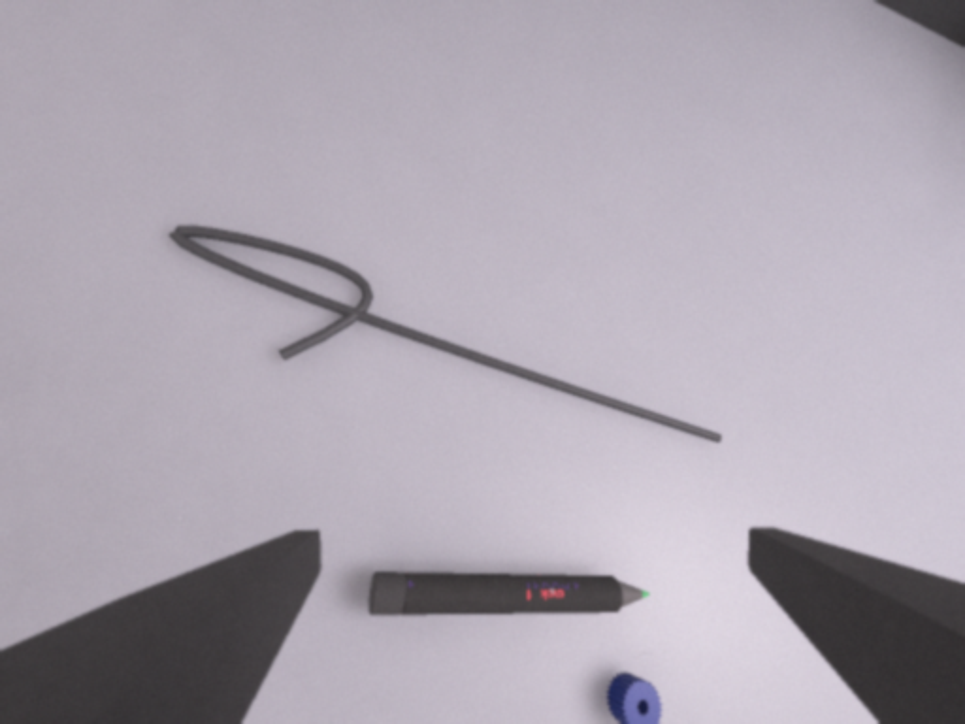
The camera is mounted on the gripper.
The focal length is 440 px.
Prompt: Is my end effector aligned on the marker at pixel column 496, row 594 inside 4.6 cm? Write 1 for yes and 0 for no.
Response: 0

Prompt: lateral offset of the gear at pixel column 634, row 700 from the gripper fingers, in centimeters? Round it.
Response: right: 6 cm

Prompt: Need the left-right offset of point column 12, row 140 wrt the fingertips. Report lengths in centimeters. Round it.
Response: left: 24 cm

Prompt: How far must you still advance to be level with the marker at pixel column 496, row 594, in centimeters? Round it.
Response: about 10 cm

